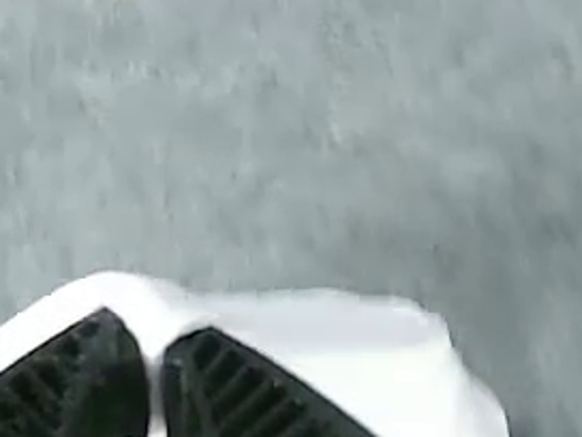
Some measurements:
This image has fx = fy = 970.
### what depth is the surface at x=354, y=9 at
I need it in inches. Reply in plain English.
The surface at x=354, y=9 appears at a camera distance of 12.0 inches.

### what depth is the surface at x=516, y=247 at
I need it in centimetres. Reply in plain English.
The estimated depth of the surface at x=516, y=247 from the camera is 27.4 centimetres.

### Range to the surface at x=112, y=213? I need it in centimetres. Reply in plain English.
The surface at x=112, y=213 lies at roughly 30.6 centimetres from the camera.

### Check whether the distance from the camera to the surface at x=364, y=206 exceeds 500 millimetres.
nope

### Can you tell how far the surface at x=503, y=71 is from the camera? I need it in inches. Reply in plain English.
The surface at x=503, y=71 sits 11.4 inches from the camera.

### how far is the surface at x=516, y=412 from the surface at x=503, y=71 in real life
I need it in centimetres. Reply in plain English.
The estimated distance from the surface at x=516, y=412 to the surface at x=503, y=71 is 9.7 centimetres.

